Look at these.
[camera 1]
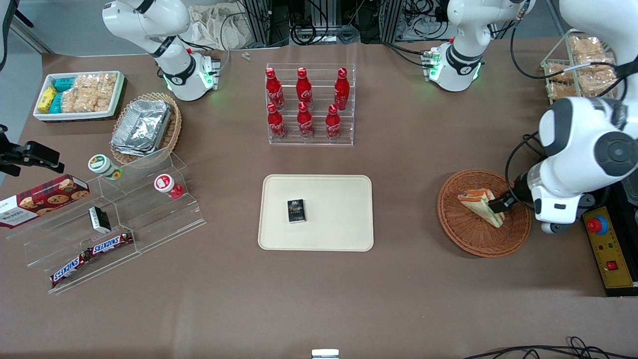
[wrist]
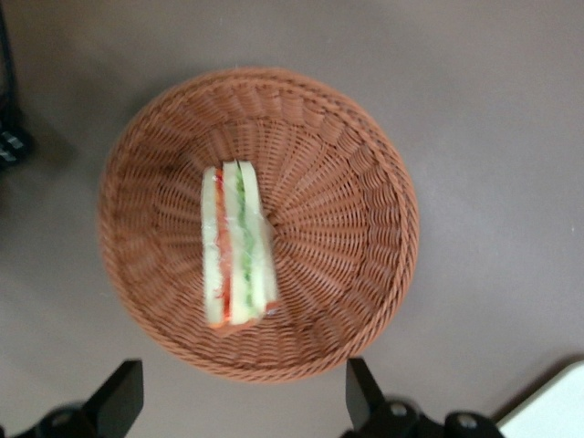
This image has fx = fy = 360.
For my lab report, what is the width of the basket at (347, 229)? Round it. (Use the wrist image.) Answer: Maybe 29 centimeters.
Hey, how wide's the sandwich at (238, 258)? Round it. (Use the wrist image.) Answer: Looks like 6 centimeters.
